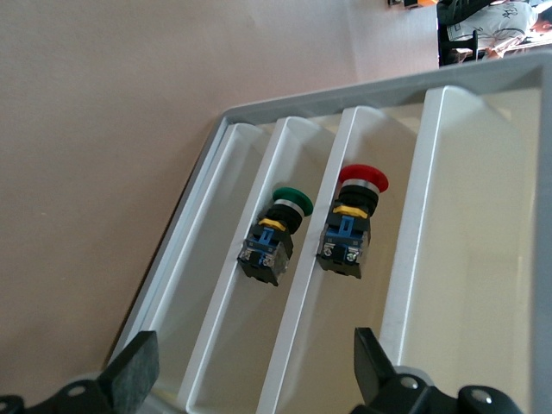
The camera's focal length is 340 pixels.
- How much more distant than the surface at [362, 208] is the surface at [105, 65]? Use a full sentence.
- The extra depth of the surface at [105, 65] over the surface at [362, 208] is 3.5 centimeters.
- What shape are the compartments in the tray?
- They are long and narrow troughs.
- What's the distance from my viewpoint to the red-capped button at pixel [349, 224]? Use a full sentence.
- The range from the camera to the red-capped button at pixel [349, 224] is 22.0 centimeters.
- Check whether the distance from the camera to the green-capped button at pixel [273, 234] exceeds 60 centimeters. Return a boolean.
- false
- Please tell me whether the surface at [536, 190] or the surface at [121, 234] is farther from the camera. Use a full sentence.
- When the surface at [536, 190] and the surface at [121, 234] are compared by camera distance, the farther is the surface at [121, 234].
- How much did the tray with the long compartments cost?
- Can't tell from the photo.
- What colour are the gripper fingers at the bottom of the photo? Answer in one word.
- Black
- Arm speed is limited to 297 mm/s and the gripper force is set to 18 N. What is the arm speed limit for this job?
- 297 mm/s
